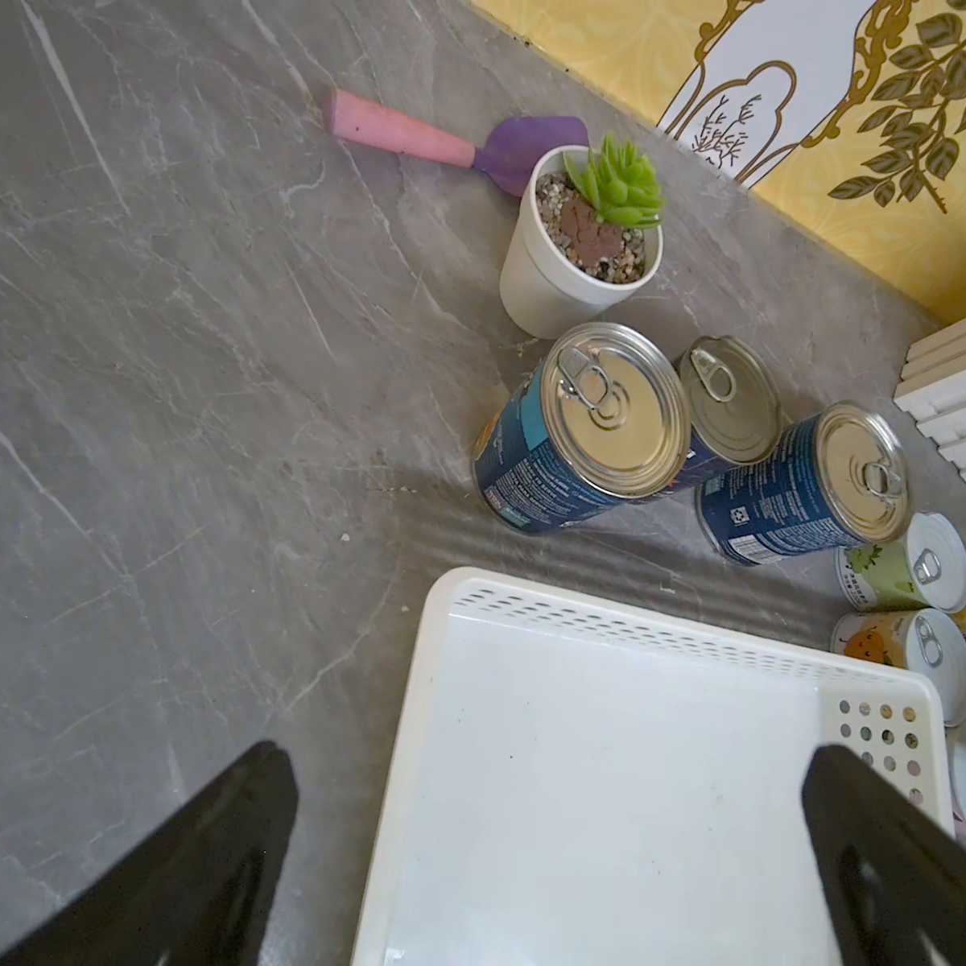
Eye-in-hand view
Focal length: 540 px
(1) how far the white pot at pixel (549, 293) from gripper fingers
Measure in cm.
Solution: 28.2 cm
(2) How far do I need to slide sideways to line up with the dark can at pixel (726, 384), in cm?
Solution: 10.7 cm right
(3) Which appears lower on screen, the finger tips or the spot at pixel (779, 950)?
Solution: the spot at pixel (779, 950)
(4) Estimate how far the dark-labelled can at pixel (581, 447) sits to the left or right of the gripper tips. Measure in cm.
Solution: 2.0 cm right
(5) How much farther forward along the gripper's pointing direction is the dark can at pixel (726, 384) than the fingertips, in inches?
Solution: 9.2 in
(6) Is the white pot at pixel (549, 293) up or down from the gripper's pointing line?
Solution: up
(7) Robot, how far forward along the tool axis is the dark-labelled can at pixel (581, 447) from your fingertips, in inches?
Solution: 6.7 in
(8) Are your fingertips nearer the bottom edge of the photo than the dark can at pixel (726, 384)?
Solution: yes
